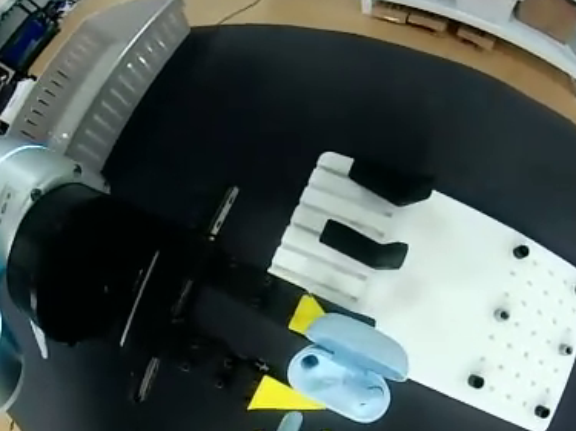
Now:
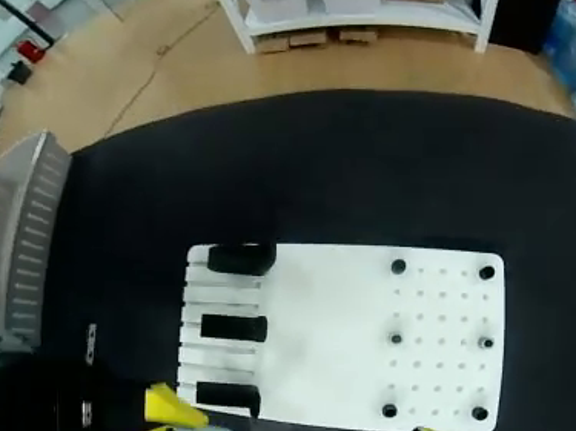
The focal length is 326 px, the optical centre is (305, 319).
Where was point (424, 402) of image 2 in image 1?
[503, 384]
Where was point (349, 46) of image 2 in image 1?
[463, 44]
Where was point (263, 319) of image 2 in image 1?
[401, 247]
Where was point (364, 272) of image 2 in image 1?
[492, 244]
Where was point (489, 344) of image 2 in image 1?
[567, 351]
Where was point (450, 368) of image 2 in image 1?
[532, 361]
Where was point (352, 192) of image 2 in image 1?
[495, 171]
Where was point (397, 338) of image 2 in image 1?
[502, 315]
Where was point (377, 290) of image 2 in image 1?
[497, 265]
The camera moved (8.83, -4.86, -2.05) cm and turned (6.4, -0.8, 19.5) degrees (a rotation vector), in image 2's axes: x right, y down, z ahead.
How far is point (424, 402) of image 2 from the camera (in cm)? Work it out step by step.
Same point in image 1: (503, 384)
Lens distortion: too large to triangulate
Depth by eye ≈ 25.3 cm
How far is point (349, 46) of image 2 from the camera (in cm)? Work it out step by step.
Same point in image 1: (463, 44)
Lens distortion: too large to triangulate
Depth by eye ≈ 110.6 cm
